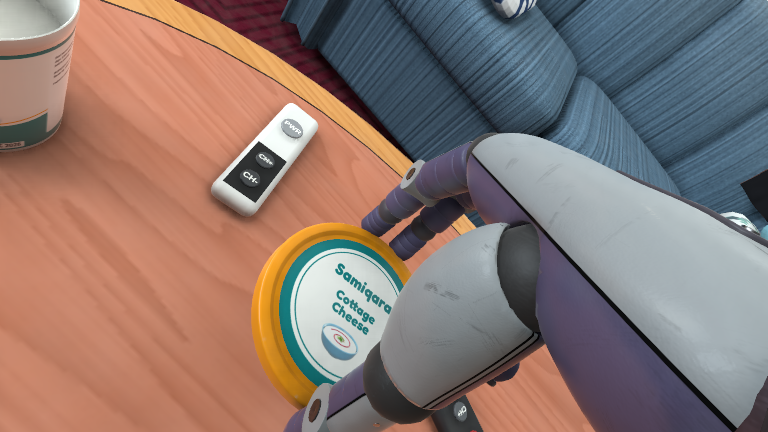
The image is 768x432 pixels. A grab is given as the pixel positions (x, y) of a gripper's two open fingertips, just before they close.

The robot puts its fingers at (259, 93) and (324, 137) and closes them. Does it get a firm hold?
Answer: No

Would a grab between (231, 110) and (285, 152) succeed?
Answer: No

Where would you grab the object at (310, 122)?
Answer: [[241, 136], [296, 177]]

